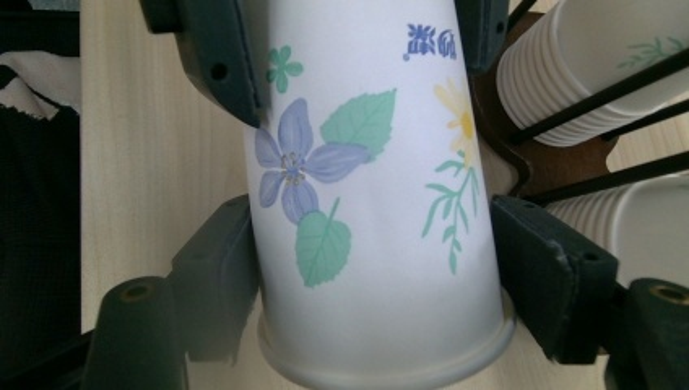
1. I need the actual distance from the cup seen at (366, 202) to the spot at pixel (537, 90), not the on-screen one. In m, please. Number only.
0.164
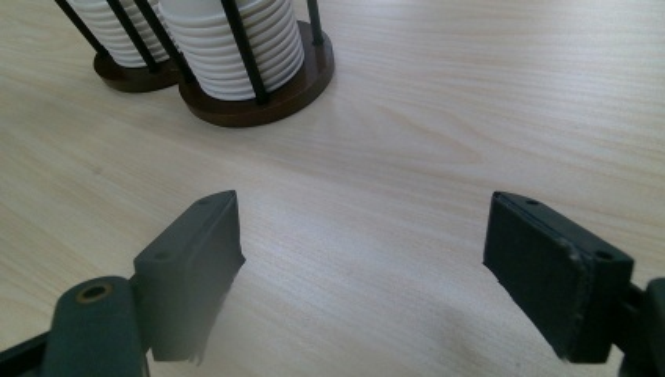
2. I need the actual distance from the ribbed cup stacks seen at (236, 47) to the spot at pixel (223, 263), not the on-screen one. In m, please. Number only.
0.131
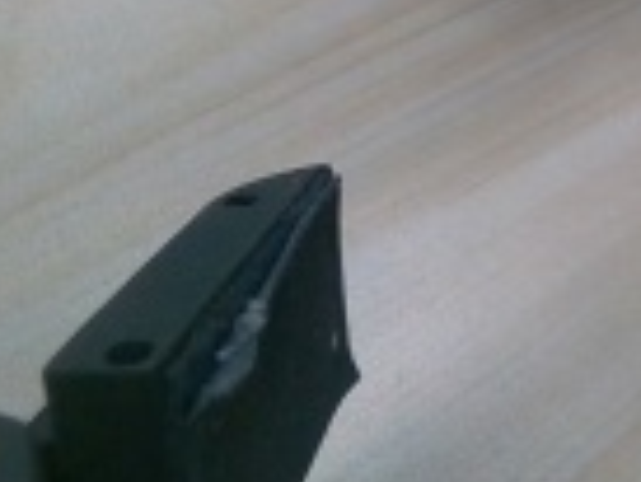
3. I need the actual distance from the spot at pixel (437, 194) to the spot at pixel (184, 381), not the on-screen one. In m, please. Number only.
0.089
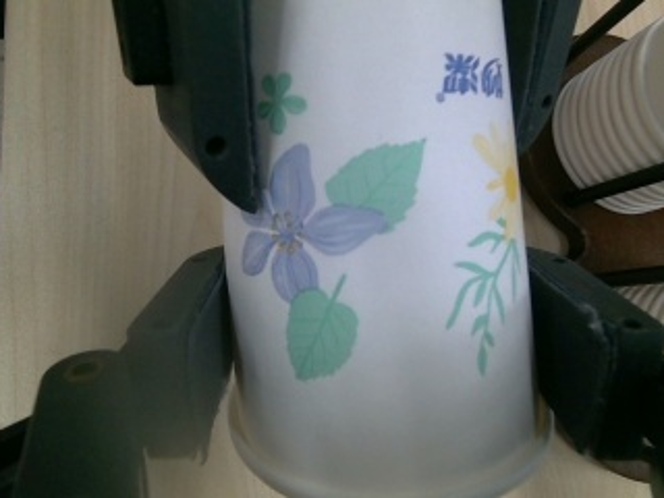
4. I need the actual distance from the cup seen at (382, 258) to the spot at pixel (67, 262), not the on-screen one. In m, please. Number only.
0.146
